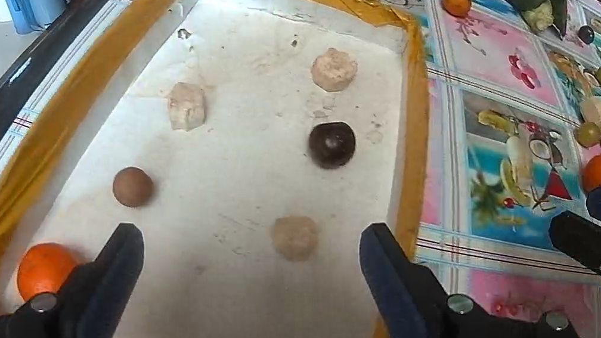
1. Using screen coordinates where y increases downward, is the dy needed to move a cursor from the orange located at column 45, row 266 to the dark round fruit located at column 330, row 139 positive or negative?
negative
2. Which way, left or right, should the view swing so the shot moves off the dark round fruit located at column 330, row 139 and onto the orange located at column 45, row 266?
left
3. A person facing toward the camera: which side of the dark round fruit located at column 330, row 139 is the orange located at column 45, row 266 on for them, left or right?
right
